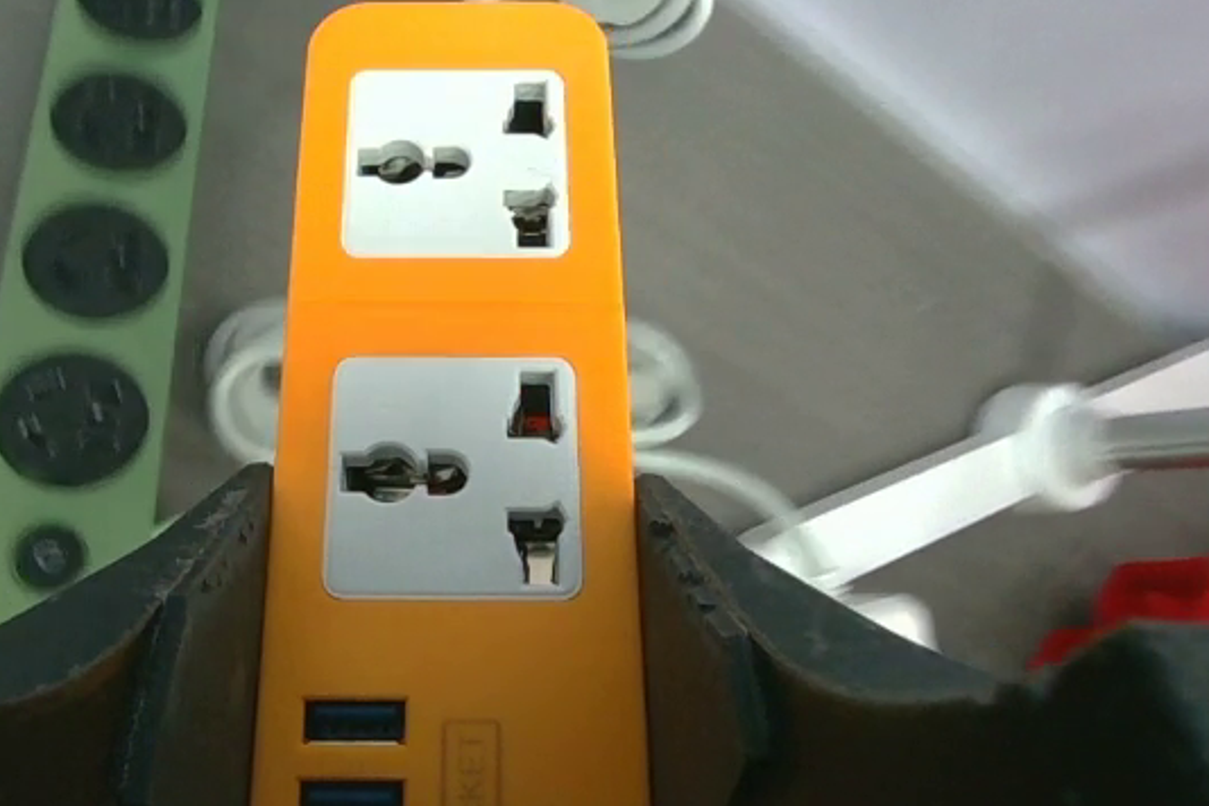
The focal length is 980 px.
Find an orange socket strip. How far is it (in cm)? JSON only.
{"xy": [481, 691], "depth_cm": 12.2}
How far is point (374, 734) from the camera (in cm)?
12.3
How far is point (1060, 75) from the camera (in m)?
0.420
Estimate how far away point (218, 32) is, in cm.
33.9
